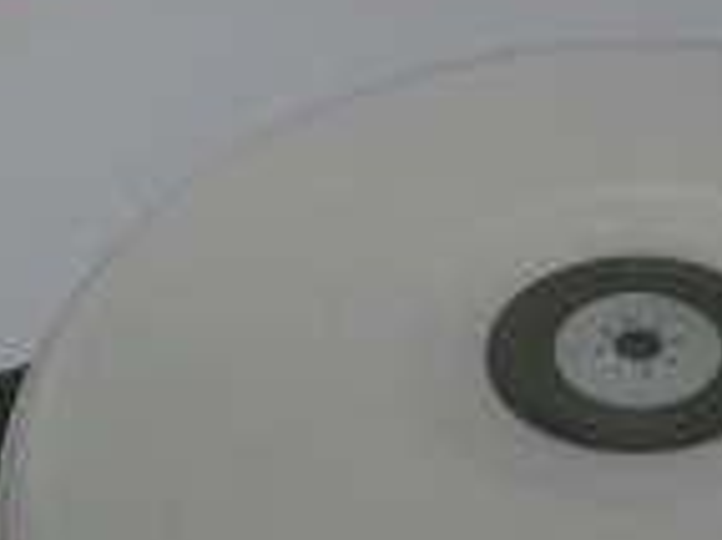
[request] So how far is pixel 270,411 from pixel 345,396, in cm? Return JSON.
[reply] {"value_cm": 0.5}
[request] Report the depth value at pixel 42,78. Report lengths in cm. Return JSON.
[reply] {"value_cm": 38.4}
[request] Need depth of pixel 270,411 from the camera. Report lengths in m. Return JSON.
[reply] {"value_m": 0.071}
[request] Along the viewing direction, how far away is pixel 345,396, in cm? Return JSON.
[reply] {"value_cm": 7.1}
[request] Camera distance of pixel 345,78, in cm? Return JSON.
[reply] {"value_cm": 35.6}
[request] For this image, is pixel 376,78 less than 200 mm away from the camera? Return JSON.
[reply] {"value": false}
